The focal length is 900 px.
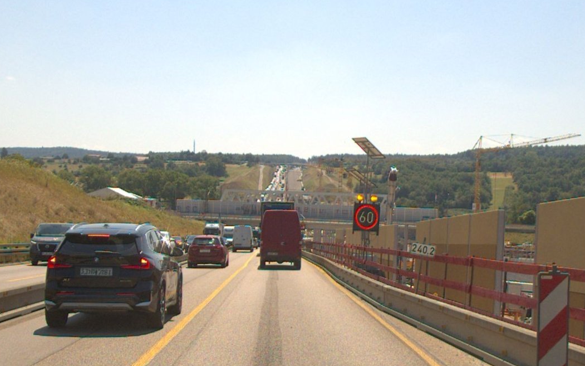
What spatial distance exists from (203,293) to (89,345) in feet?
36.6

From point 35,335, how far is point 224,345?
9.64 ft

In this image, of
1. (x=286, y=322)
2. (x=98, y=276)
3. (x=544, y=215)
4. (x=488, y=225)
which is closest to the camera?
(x=98, y=276)

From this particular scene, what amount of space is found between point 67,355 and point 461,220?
1225 inches

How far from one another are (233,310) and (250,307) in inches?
36.2

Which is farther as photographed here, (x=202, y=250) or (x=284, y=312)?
(x=202, y=250)

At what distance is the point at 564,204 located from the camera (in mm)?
26021

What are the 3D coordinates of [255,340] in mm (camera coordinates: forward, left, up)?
(12890, 531, -2171)

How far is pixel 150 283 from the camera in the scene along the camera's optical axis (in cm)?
1306

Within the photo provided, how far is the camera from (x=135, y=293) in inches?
512

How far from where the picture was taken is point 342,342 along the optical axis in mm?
12883

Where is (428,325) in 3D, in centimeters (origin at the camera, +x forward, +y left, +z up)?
(1454, -222, -221)

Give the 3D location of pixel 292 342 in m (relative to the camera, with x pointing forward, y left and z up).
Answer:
(12.71, 0.00, -2.16)

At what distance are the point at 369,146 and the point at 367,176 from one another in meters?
1.52

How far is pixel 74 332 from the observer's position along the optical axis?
13628 mm

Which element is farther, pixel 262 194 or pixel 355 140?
pixel 262 194

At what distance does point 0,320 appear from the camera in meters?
14.7

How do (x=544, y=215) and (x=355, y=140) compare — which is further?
(x=355, y=140)

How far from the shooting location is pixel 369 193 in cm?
4717

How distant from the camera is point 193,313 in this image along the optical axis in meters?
17.1

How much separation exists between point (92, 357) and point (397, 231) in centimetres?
5359

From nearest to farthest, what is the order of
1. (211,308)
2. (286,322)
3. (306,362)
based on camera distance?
(306,362) → (286,322) → (211,308)

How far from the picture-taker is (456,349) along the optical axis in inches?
485
